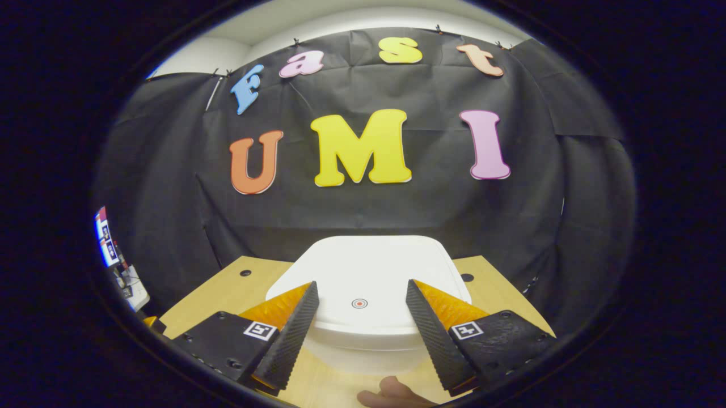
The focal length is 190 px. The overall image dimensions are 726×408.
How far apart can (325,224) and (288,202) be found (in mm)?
180

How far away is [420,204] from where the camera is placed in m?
0.614

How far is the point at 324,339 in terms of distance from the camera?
0.386 feet

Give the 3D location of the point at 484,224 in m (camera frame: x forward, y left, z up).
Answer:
(0.584, -0.460, -0.070)

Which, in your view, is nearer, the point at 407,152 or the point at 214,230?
the point at 407,152

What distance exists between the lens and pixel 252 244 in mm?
736

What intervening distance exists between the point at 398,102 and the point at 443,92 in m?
0.192

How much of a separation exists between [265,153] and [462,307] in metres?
0.804

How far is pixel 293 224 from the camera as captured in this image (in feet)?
2.256

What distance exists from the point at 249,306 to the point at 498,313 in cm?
61.4

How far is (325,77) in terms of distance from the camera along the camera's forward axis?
1.828 feet

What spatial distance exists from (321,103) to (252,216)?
24.27 inches

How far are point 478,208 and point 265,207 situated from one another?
0.846 meters

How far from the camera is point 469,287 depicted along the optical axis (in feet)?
1.522

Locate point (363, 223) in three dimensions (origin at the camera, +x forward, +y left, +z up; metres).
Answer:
(0.657, 0.003, -0.061)

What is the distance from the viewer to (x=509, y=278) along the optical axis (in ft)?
1.948

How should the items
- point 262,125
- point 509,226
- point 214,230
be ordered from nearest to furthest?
point 509,226, point 262,125, point 214,230

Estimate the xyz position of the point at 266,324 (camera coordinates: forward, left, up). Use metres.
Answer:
(0.068, 0.053, -0.072)

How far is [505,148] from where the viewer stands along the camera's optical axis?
485 millimetres

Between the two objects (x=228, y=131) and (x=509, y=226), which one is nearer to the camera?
(x=509, y=226)

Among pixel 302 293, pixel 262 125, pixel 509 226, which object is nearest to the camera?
pixel 302 293

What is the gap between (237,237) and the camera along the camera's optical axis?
0.741 meters

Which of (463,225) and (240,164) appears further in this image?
(240,164)
